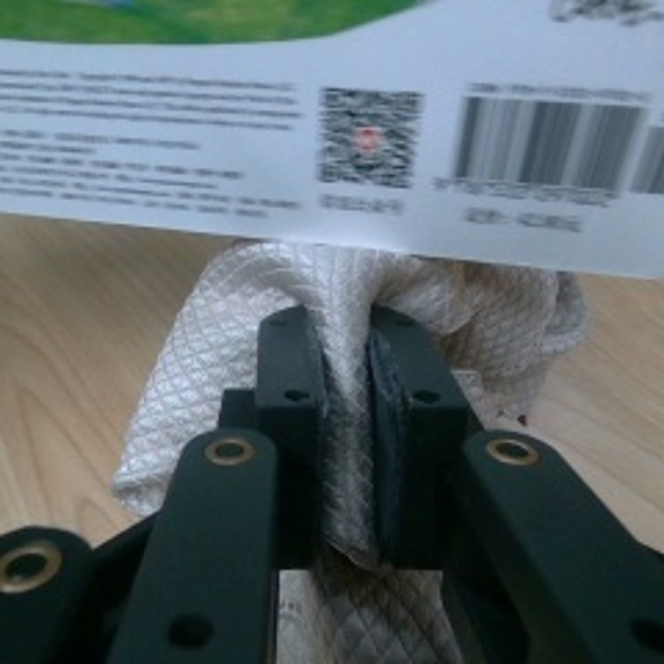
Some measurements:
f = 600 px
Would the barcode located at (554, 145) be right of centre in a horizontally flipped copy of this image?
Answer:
no
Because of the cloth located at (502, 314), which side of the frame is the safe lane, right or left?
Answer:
left
